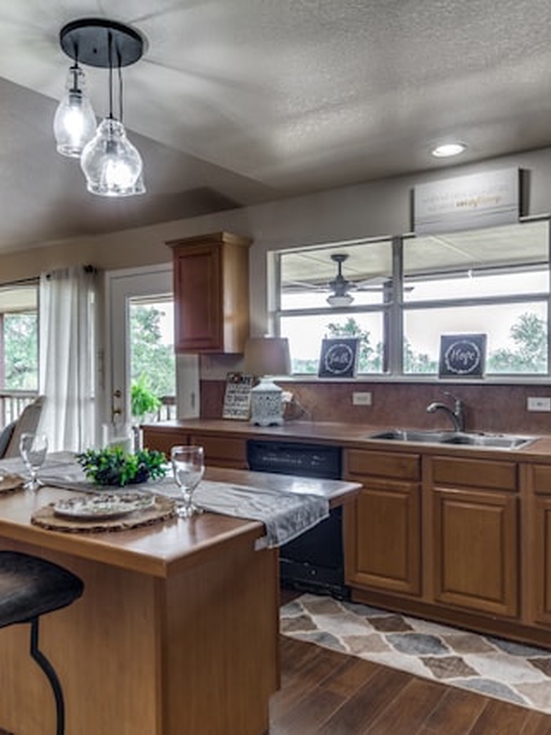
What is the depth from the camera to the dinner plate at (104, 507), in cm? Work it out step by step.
Edge pixels: (52, 510), (155, 502)
True size parallel to the image plane ≈ 28.4 cm
Size in the image = sqrt((155 - 52)^2 + (510 - 502)^2) = 103 px
Focal length ≈ 610 px
Distance from the camera = focal length * true size / size in the image = 610 * 28.4 / 103 = 168.2 cm
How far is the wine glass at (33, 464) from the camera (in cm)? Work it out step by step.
Edge pixels: (33, 433), (33, 490)
True size parallel to the image plane ≈ 19.2 cm
Size in the image = 490 - 433 = 57 px
Distance from the camera = focal length * true size / size in the image = 610 * 19.2 / 57 = 205.5 cm
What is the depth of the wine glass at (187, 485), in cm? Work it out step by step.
Edge pixels: (187, 445), (187, 517)
True size parallel to the image plane ≈ 19.4 cm
Size in the image = 517 - 445 = 72 px
Distance from the camera = focal length * true size / size in the image = 610 * 19.4 / 72 = 164.4 cm
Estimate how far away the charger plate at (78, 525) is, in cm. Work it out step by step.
Edge pixels: (31, 522), (176, 507)
True size parallel to the image plane ≈ 37.1 cm
Size in the image = sqrt((176 - 31)^2 + (522 - 507)^2) = 146 px
Distance from the camera = focal length * true size / size in the image = 610 * 37.1 / 146 = 155.0 cm
